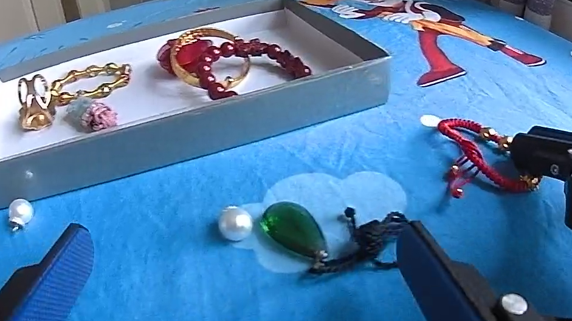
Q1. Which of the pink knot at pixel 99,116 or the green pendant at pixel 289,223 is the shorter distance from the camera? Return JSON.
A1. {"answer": "green pendant"}

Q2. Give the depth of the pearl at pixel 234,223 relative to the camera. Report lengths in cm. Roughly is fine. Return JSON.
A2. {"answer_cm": 15}

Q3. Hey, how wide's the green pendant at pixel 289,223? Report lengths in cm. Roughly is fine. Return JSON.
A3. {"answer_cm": 2}

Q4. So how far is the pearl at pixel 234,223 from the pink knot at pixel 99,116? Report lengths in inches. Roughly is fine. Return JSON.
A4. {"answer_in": 5}

